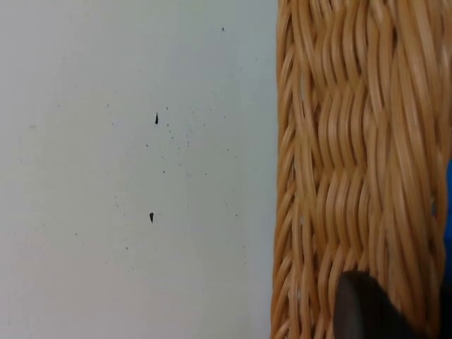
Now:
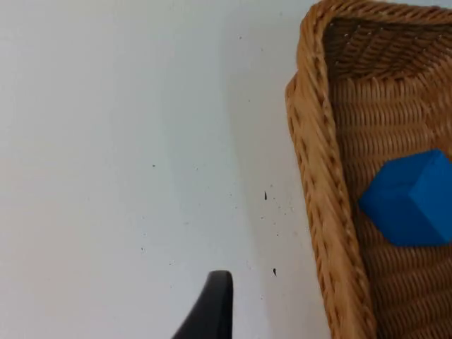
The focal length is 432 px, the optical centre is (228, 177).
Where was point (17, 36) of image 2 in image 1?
out of view
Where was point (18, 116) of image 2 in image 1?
out of view
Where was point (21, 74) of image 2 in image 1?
out of view
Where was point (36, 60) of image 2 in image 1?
out of view
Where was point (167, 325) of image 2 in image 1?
out of view
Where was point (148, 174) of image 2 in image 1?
out of view
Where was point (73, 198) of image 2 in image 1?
out of view
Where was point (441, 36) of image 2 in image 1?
out of view
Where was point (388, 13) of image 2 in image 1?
out of view
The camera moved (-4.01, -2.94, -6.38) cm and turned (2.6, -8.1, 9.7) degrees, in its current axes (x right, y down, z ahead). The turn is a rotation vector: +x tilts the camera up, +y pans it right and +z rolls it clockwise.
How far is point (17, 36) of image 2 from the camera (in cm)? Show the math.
Match in image 1: out of view, so can't triangulate
Estimated depth ≈ 25.9 cm
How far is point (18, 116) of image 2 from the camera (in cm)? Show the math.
Match in image 1: out of view, so can't triangulate
Estimated depth ≈ 25.5 cm
